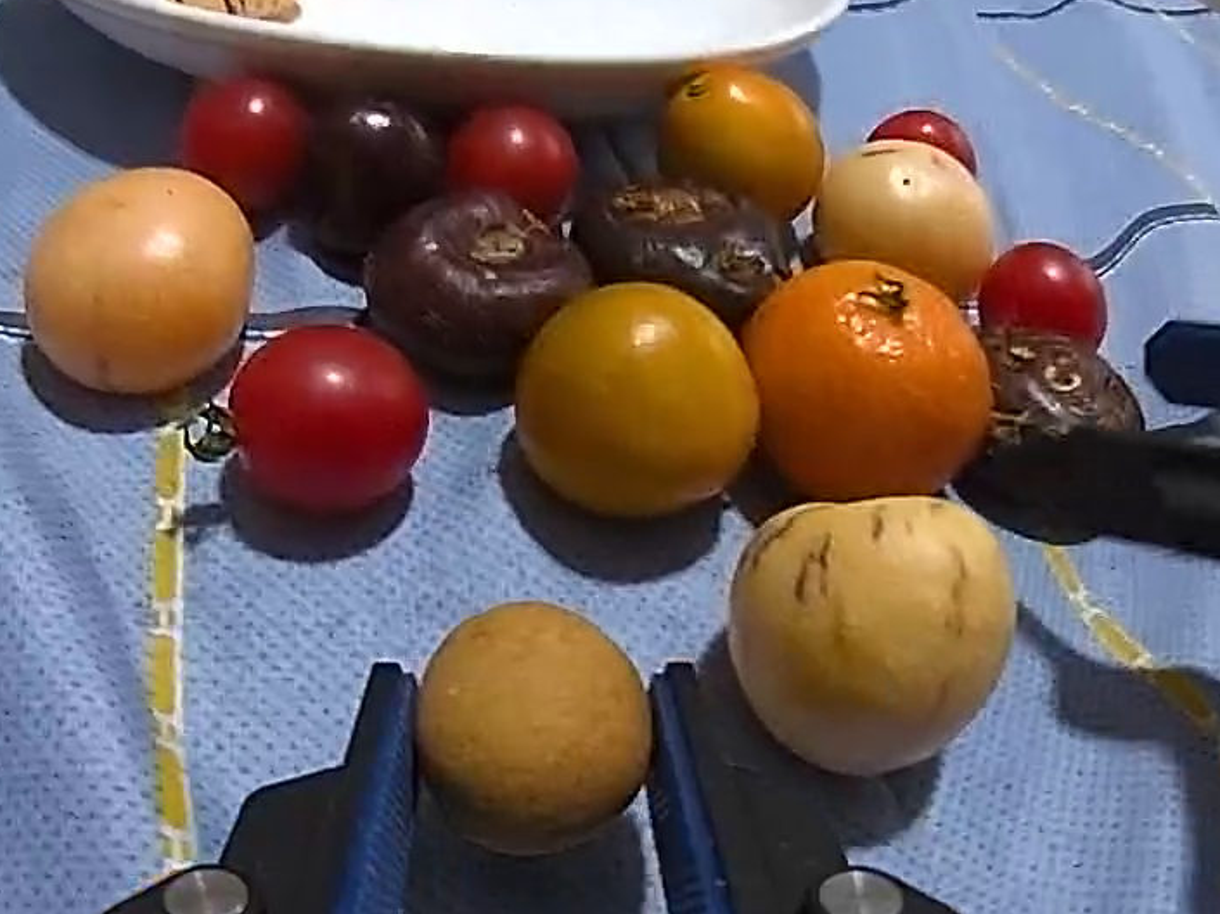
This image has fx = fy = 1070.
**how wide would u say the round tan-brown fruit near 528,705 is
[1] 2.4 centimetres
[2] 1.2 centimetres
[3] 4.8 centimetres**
[1] 2.4 centimetres

